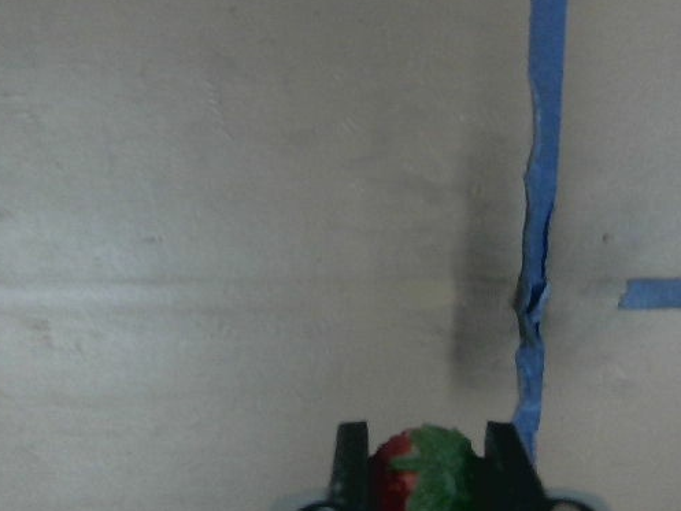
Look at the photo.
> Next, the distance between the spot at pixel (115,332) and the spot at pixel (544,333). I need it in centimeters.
13.4 cm
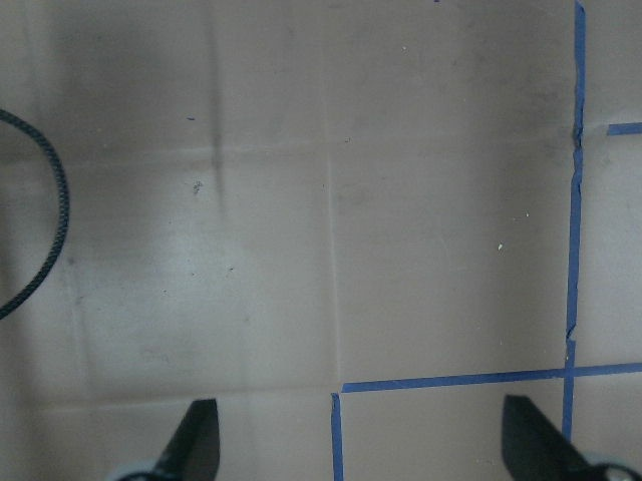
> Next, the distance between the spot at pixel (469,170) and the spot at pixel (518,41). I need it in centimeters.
12.0 cm
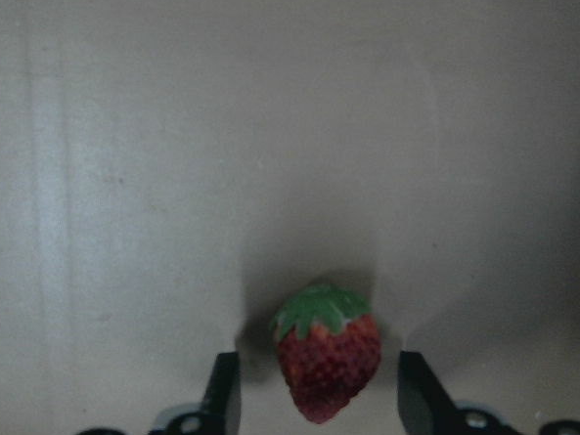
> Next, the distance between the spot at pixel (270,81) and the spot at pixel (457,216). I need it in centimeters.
7.0 cm
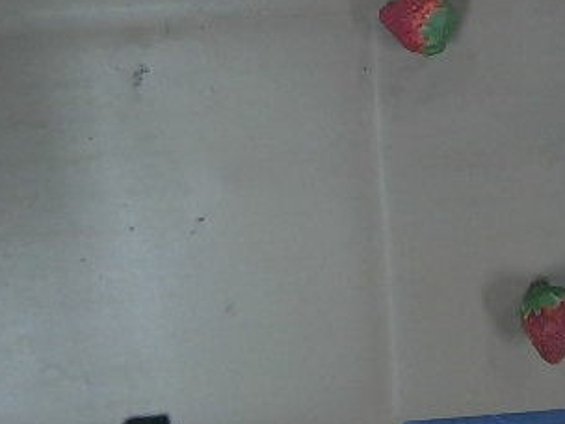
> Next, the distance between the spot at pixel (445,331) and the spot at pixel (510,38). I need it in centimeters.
16.3 cm
